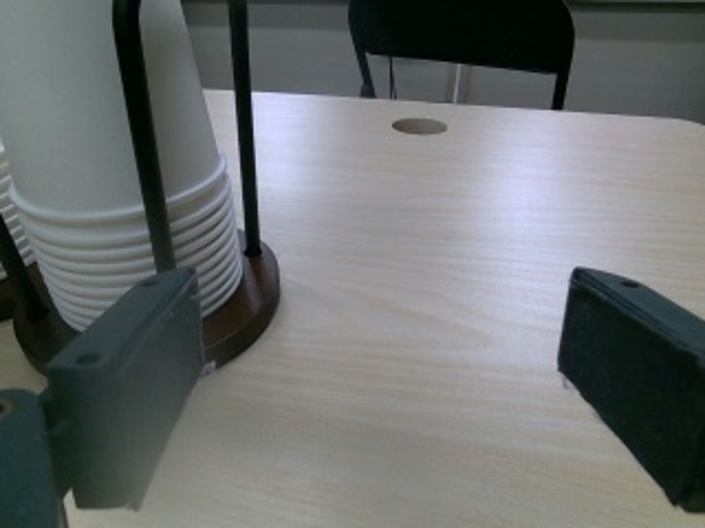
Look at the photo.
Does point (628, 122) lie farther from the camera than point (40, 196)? Yep
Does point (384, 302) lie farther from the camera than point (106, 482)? Yep
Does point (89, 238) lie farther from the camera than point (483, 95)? Nope
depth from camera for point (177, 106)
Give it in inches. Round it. The depth is 6 in.
